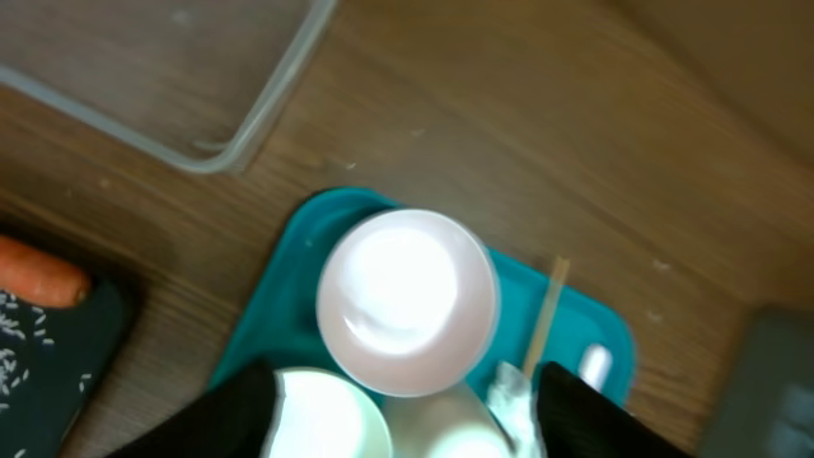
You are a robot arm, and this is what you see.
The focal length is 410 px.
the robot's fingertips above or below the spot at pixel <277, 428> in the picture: Above
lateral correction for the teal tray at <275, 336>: Left
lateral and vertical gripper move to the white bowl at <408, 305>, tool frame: Right: 0.1 centimetres, down: 10.7 centimetres
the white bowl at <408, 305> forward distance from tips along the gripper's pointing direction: 17.2 centimetres
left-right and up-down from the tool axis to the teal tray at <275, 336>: Left: 9.4 centimetres, down: 12.3 centimetres
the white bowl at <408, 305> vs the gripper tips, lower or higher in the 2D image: Higher
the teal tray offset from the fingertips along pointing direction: 15.7 centimetres
